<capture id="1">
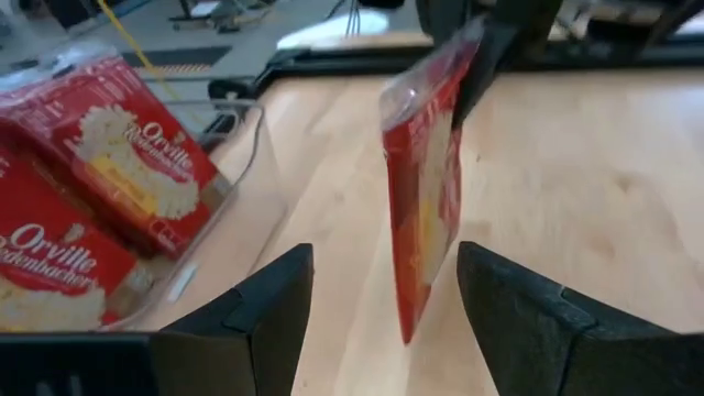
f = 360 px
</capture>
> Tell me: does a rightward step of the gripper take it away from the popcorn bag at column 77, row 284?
yes
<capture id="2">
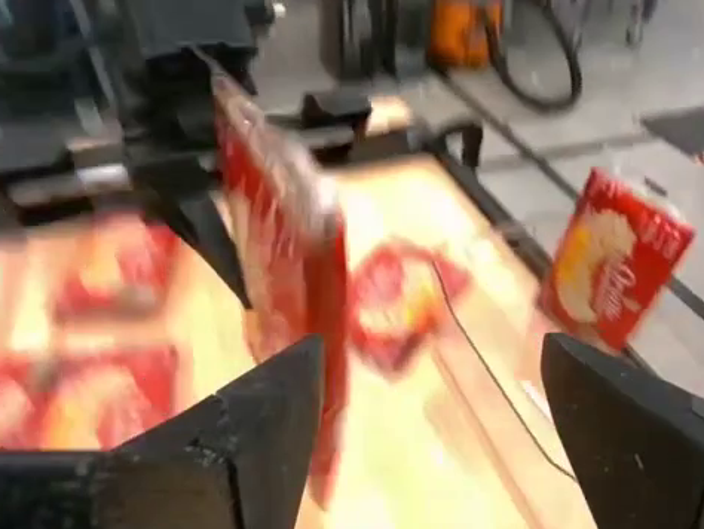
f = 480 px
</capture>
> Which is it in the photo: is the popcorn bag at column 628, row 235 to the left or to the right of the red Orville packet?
right
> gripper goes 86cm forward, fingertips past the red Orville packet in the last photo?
yes
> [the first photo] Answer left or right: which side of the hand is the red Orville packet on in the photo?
left
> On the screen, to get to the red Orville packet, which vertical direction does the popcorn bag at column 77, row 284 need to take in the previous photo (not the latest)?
up
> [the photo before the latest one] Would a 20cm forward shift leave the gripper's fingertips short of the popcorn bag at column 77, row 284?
no
